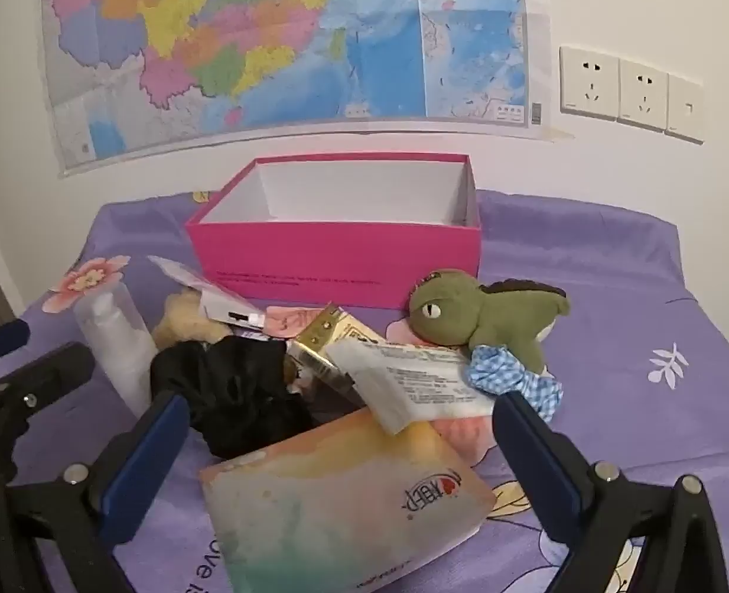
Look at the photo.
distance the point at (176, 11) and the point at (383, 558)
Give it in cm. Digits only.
66
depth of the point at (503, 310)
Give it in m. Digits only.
0.26
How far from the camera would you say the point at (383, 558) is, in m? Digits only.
0.12
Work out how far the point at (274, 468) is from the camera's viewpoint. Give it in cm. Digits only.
16
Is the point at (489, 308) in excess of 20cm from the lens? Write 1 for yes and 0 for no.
1
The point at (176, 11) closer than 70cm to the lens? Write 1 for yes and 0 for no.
1
